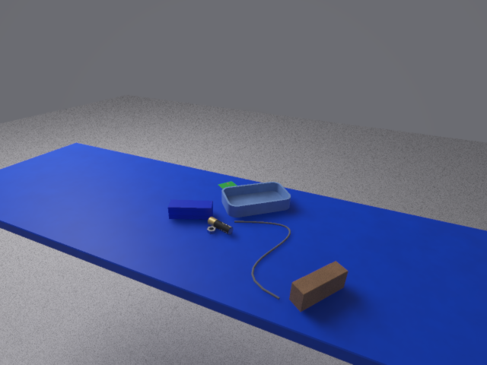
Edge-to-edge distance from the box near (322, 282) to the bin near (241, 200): 26 centimetres
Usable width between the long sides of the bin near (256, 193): 10 centimetres
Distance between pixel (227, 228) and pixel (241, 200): 16 centimetres
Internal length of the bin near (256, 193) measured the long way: 18 centimetres
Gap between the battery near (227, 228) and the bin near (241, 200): 5 centimetres
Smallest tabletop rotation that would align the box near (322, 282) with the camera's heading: 58°
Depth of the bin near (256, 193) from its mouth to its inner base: 3 centimetres
